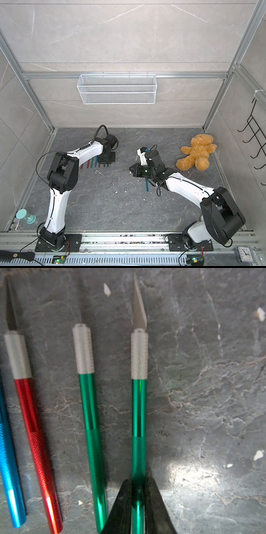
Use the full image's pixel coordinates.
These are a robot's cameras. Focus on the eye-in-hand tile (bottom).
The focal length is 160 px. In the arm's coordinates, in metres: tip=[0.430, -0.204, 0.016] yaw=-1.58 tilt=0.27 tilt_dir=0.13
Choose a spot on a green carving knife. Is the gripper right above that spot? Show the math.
Green carving knife: pixel (139, 413)
Where the gripper would land: (138, 491)
Error right in the image ≈ 0.001 m
Error up in the image ≈ 0.047 m
Image right, in the arm's axes = (cos(yaw), sin(yaw)) = (cos(-1.58), sin(-1.58)) = (-0.009, -1.000)
Image up, in the arm's axes = (-sin(yaw), cos(yaw)) = (1.000, -0.009)
Move = error right × image right + error up × image up = 0.001 × (-0.009, -1.000) + 0.047 × (1.000, -0.009) = (0.047, -0.001) m
Goal = tip + move = (0.430, -0.204) + (0.047, -0.001) = (0.477, -0.205) m
Length of the move = √(0.047² + (-0.001)²) = 0.047 m
Lined up (within 0.02 m)? 0.047 ≥ 0.02, so no
